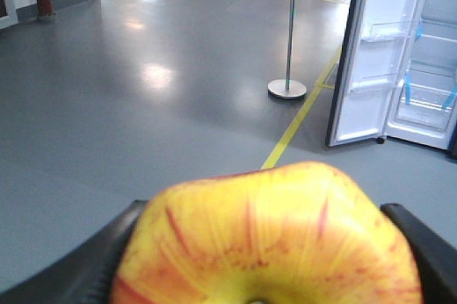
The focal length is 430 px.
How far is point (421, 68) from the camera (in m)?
2.71
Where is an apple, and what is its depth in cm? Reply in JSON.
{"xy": [277, 257], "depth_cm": 8.4}
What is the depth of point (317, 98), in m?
2.97
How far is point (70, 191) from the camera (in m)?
1.96
